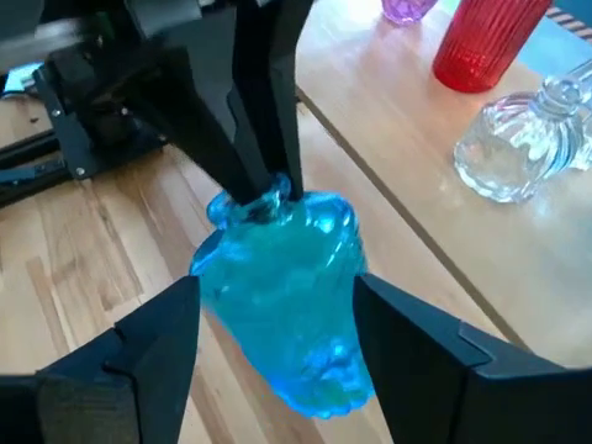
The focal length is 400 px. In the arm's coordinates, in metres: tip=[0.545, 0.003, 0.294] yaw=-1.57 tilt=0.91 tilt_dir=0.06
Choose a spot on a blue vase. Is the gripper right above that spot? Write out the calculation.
Blue vase: pixel (276, 264)
Spot straight below the gripper: (276, 321)
Offset right in the image ≈ 0.001 m
Offset up in the image ≈ 0.017 m
Image right, in the arm's axes = (cos(yaw), sin(yaw)) = (cos(-1.57), sin(-1.57)) = (0.001, -1.000)
Image up, in the arm's axes = (-sin(yaw), cos(yaw)) = (1.000, 0.001)
Move = offset right × image right + offset up × image up = 0.001 × (0.001, -1.000) + 0.017 × (1.000, 0.001) = (0.017, -0.001) m
New position = tip + move = (0.545, 0.003) + (0.017, -0.001) = (0.562, 0.002) m
Length of the move = √(0.017² + (-0.001)²) = 0.017 m
Lined up (within 0.02 m)? 0.017 < 0.02, so yes
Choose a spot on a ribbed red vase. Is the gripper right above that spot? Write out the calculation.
Ribbed red vase: pixel (493, 24)
Spot straight below the gripper: (276, 321)
Offset right in the image ≈ 0.175 m
Offset up in the image ≈ 0.245 m
Image right, in the arm's axes = (cos(yaw), sin(yaw)) = (cos(-1.57), sin(-1.57)) = (0.001, -1.000)
Image up, in the arm's axes = (-sin(yaw), cos(yaw)) = (1.000, 0.001)
Move = offset right × image right + offset up × image up = 0.175 × (0.001, -1.000) + 0.245 × (1.000, 0.001) = (0.245, -0.175) m
New position = tip + move = (0.545, 0.003) + (0.245, -0.175) = (0.790, -0.172) m
Length of the move = √(0.245² + (-0.175)²) = 0.301 m
Lined up (within 0.02 m)? 0.301 ≥ 0.02, so no
